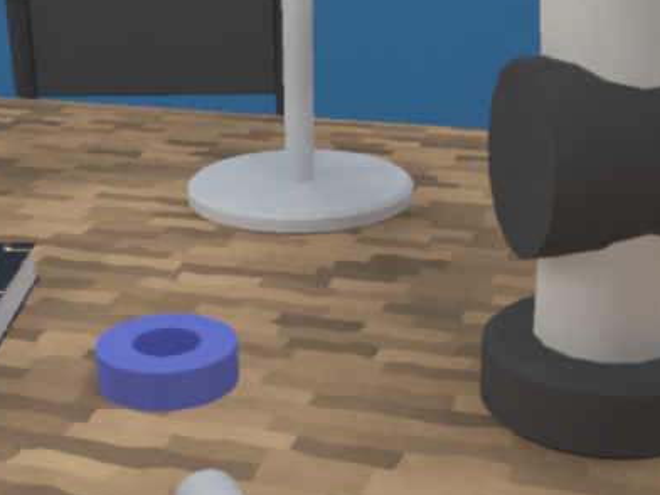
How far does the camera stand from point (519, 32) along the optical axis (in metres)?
2.894

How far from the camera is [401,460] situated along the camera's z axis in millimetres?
502

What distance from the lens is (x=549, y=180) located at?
1.531 feet

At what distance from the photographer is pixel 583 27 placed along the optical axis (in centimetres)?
47.7

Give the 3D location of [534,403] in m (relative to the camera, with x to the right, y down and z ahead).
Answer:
(0.084, 0.064, 0.503)

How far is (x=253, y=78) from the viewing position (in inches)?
71.66

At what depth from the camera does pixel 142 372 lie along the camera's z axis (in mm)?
537

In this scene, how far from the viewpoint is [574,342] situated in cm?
50.9

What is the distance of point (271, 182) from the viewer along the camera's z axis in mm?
814

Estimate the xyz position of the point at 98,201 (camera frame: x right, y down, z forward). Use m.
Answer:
(-0.155, -0.031, 0.826)

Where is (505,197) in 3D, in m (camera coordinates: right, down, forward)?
(0.074, -0.021, 0.518)

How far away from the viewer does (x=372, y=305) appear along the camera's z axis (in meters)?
0.654
